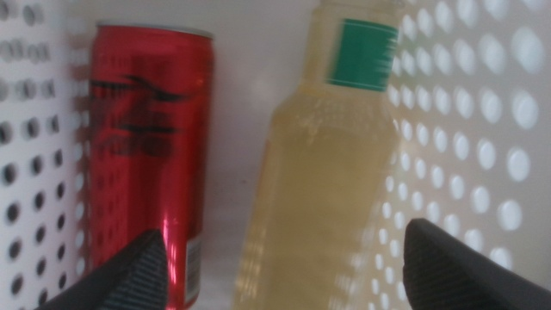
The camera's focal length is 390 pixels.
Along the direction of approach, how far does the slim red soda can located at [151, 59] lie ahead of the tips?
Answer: 8 centimeters
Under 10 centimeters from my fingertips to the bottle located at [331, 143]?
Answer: yes
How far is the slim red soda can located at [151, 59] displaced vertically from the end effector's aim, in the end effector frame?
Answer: up 5 centimeters
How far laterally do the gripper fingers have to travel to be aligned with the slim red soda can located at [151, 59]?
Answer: left 6 centimeters
